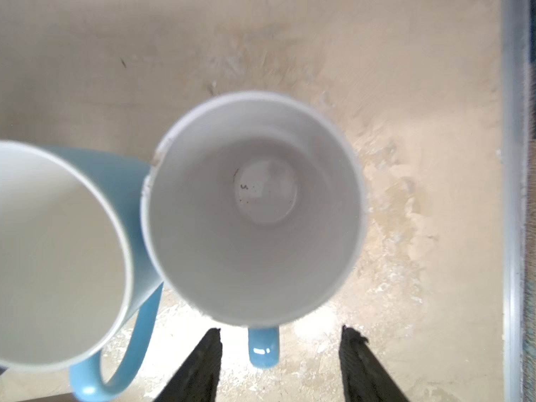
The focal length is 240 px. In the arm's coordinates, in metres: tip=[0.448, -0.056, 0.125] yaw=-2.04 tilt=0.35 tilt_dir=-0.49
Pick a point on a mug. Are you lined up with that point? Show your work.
Mug: at (253, 202)
Where the gripper would land: (278, 258)
Gap right in the picture ~ -0.019 m
Gap up in the picture ~ 0.044 m
Picture right, in the arm's axes = (cos(yaw), sin(yaw)) = (cos(-2.04), sin(-2.04)) = (-0.452, -0.892)
Picture up, in the arm's axes = (-sin(yaw), cos(yaw)) = (0.892, -0.452)
Move = gap right * picture right + gap up * picture up = -0.019 * (-0.452, -0.892) + 0.044 * (0.892, -0.452) = (0.048, -0.003) m
Goal = tip + move = (0.448, -0.056) + (0.048, -0.003) = (0.496, -0.059) m
Length of the move = sqrt(0.048**2 + (-0.003)**2) = 0.048 m
Lined up (within 0.02 m)? 0.048 >= 0.02, so no
